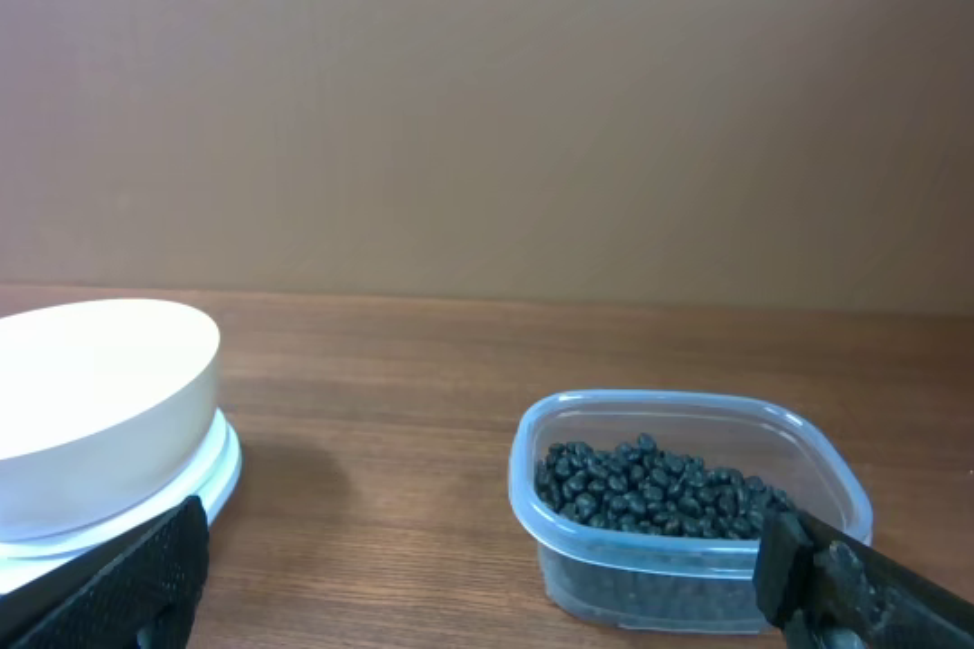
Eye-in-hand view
The white bowl at column 71, row 388 sits toward which compass direction, west or east, if this photo was taken with the camera level and looking north? Return JSON.
Answer:
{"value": "west"}
Pushing it away from the image centre, which direction does the white bowl at column 71, row 388 go: right or left? Return JSON.
Answer:
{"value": "left"}
